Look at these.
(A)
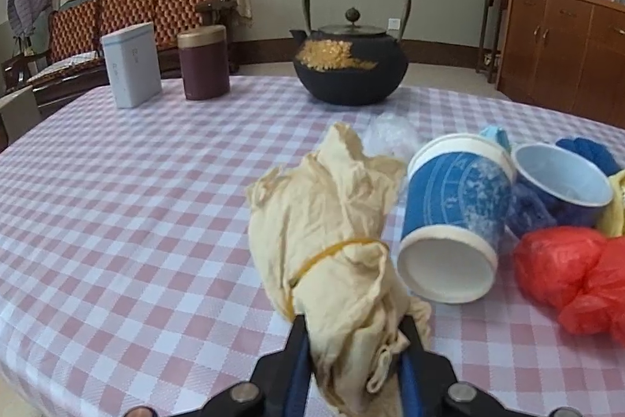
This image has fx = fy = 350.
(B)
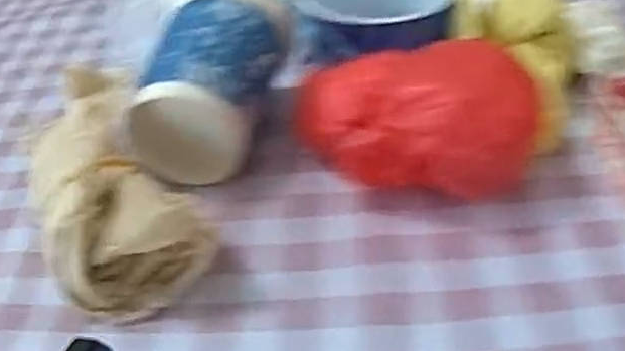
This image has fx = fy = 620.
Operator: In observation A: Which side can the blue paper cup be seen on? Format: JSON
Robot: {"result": "right"}
